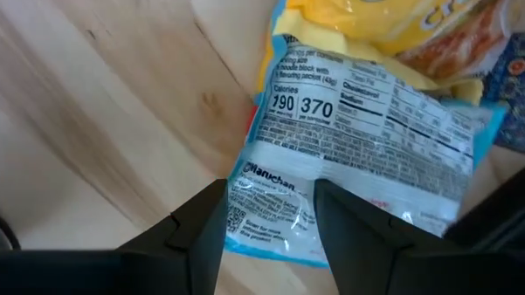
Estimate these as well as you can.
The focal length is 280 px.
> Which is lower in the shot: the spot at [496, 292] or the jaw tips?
the spot at [496, 292]
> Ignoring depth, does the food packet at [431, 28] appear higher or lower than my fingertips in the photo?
higher
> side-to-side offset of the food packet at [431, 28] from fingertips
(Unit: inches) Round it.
right 2 in
